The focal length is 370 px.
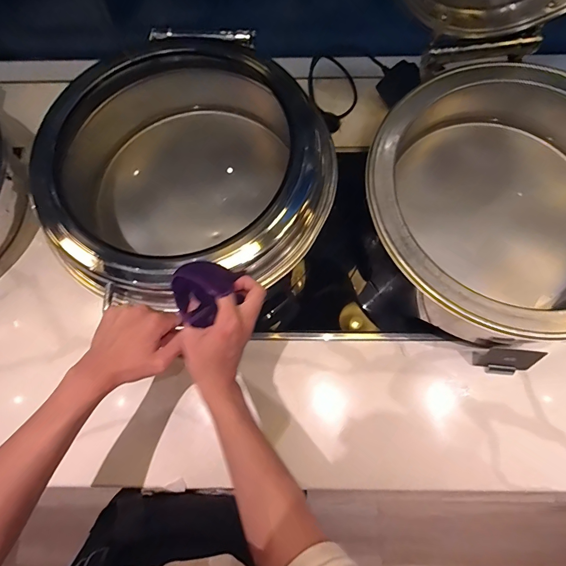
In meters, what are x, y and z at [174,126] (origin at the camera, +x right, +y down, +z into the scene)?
(-0.192, -0.276, 0.646)

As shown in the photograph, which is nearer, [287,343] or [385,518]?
[287,343]

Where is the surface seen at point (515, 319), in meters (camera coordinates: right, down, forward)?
(0.293, 0.045, 0.461)

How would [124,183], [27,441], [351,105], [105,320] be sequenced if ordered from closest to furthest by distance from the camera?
[27,441], [105,320], [124,183], [351,105]

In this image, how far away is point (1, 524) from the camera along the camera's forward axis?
0.312 meters

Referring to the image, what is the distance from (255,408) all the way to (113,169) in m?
0.471

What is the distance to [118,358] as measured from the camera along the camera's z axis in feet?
1.269

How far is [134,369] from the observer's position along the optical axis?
38.9 cm

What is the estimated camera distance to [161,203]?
635 mm

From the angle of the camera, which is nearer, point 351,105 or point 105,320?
point 105,320

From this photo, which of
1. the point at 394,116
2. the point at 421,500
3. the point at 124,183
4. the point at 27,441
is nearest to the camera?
the point at 27,441

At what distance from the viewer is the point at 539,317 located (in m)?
0.455

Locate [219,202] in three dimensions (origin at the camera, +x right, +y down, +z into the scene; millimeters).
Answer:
(-110, -140, 636)

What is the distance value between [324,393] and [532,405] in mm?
329

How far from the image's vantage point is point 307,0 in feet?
2.685

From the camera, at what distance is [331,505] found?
132.7 cm

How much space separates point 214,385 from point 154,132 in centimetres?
48.2

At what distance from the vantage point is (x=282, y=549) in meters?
0.316

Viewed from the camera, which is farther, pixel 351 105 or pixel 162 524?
pixel 351 105

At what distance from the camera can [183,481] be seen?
541mm

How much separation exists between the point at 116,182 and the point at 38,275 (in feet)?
0.730

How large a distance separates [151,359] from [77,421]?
9.0cm

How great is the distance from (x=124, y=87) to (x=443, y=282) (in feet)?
1.858
